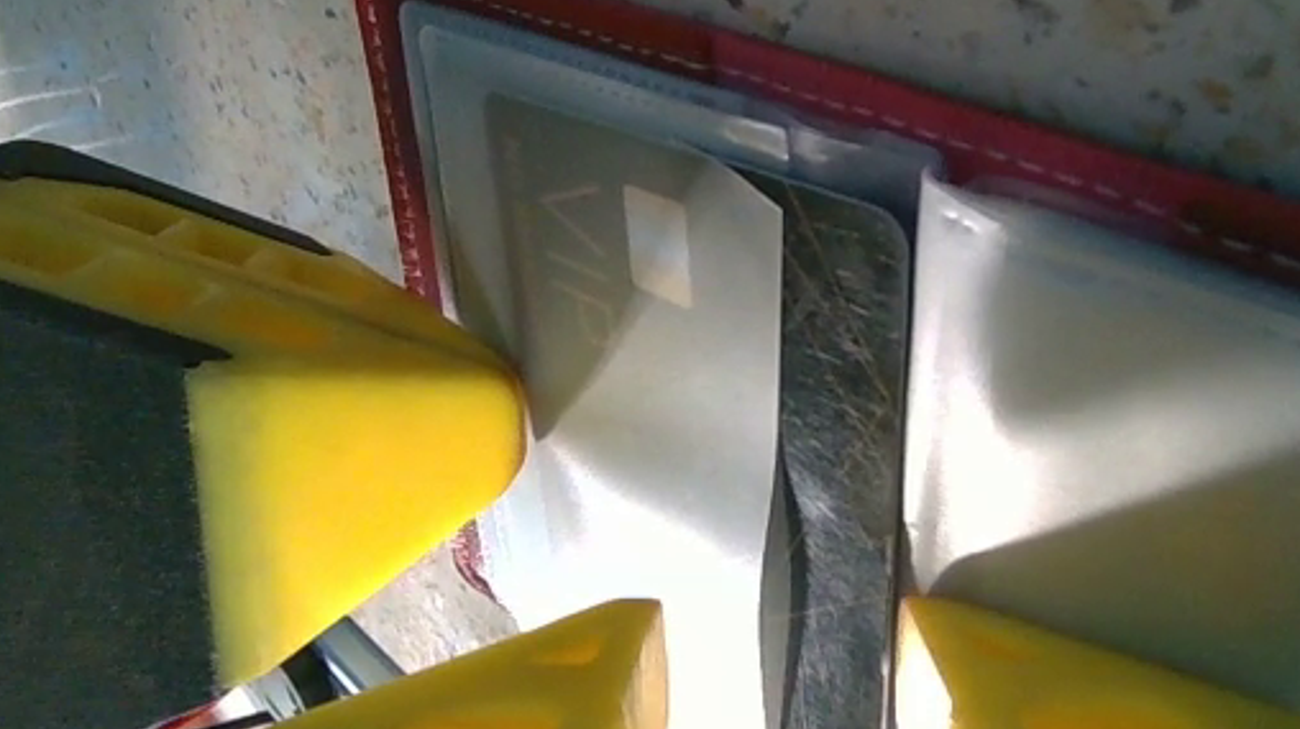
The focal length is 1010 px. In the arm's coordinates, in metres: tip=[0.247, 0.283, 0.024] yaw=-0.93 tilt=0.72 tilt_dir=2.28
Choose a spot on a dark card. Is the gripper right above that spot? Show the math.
Dark card: pixel (832, 500)
Spot straight below the gripper: (835, 598)
Gap right in the picture: about -0.001 m
Gap up in the picture: about 0.012 m
Picture right, in the arm's axes = (cos(yaw), sin(yaw)) = (cos(-0.93), sin(-0.93)) = (0.598, -0.802)
Picture up, in the arm's axes = (-sin(yaw), cos(yaw)) = (0.802, 0.598)
Move = gap right * picture right + gap up * picture up = -0.001 * (0.598, -0.802) + 0.012 * (0.802, 0.598) = (0.009, 0.008) m
Target = tip + move = (0.247, 0.283) + (0.009, 0.008) = (0.256, 0.291) m
Distance to move = sqrt(0.009^2 + 0.008^2) = 0.012 m
Lined up (within 0.02 m)? 0.012 < 0.02, so yes
